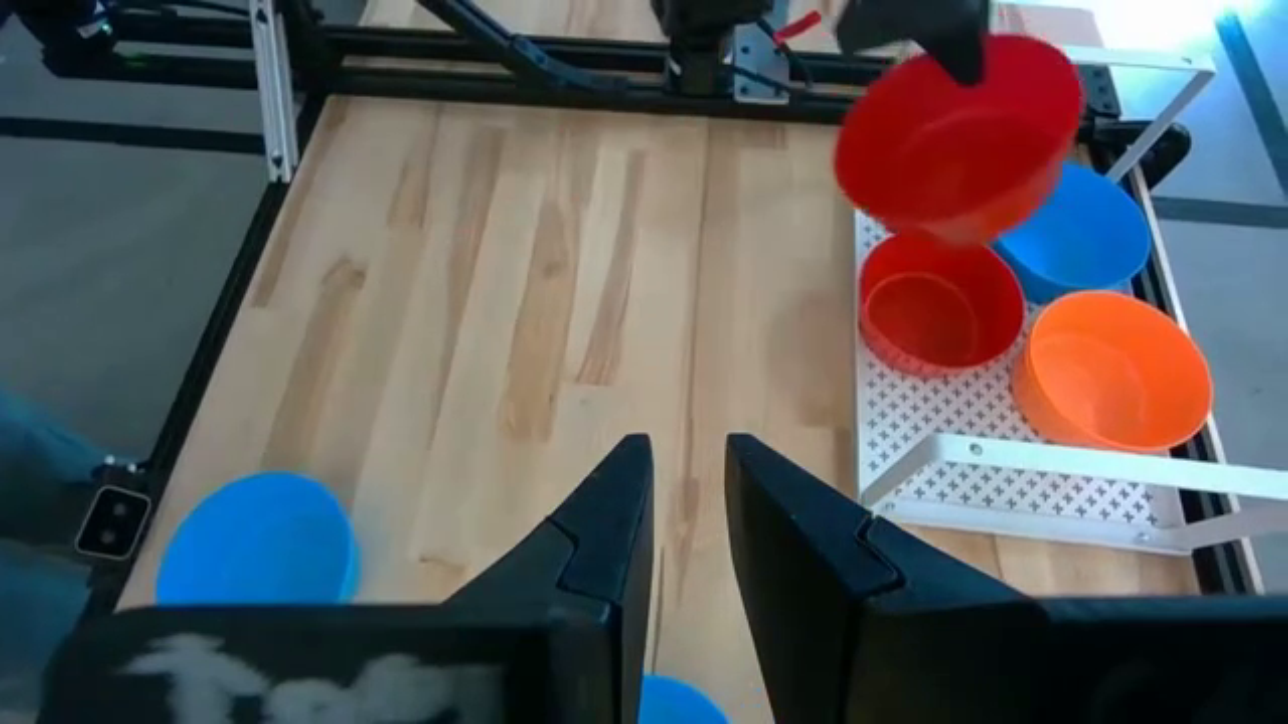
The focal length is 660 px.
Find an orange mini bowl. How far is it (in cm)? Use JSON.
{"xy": [1111, 379], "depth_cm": 48.4}
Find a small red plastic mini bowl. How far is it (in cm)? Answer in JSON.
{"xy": [940, 298], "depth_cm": 51.6}
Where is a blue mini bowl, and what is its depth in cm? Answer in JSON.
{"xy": [677, 694], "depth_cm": 39.1}
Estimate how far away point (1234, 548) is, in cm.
42.7
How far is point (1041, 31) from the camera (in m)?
0.658
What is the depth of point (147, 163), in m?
1.667
